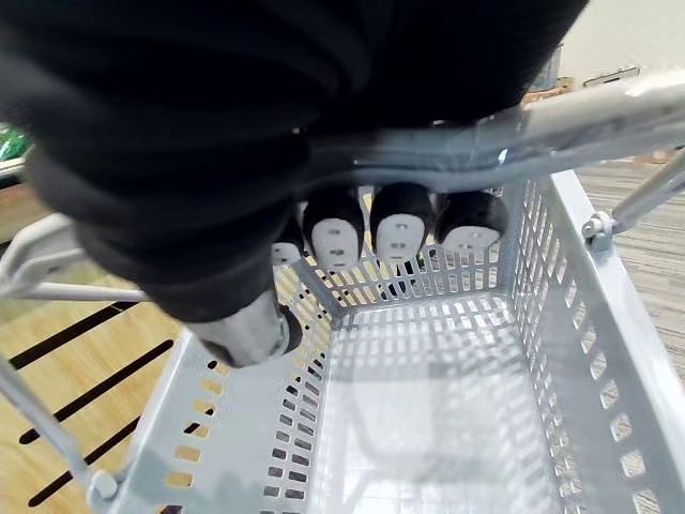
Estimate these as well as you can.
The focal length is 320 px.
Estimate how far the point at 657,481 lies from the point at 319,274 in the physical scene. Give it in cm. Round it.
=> 31 centimeters
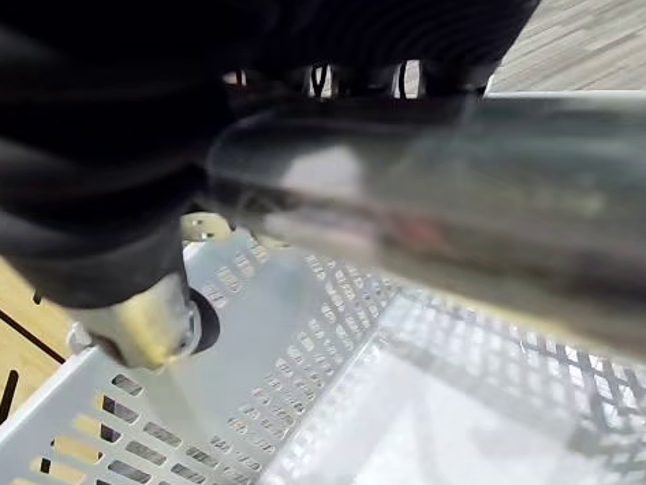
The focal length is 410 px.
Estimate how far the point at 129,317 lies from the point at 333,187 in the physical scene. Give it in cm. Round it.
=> 5 centimeters
